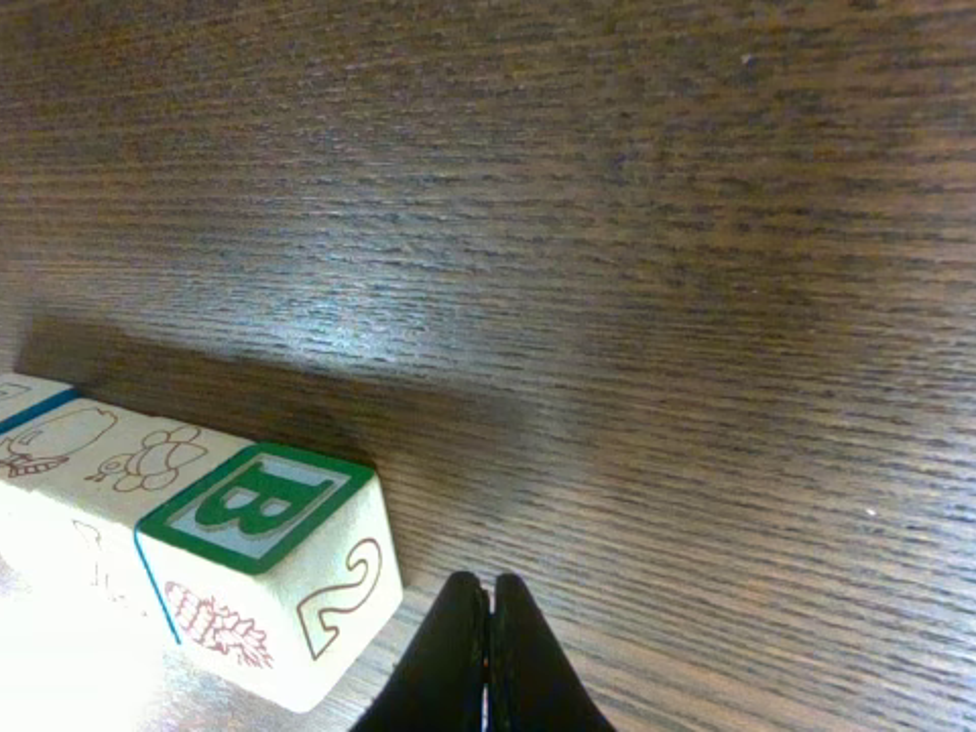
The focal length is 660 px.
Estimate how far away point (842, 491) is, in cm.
7.9
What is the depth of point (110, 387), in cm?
15.3
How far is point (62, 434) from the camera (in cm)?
13.9
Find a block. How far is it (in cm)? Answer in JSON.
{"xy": [269, 541], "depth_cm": 10.3}
